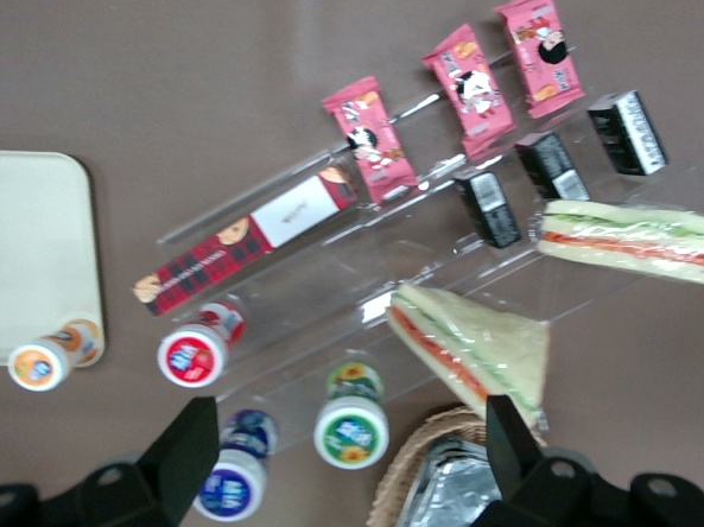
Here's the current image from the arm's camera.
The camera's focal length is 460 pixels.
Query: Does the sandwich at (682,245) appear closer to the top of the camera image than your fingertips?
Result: yes
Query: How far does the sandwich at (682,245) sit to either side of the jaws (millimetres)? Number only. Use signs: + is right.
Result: 224
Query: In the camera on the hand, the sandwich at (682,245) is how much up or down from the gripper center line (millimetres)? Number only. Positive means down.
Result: -29
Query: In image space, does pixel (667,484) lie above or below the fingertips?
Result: below
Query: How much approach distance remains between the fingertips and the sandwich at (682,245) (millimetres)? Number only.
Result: 180
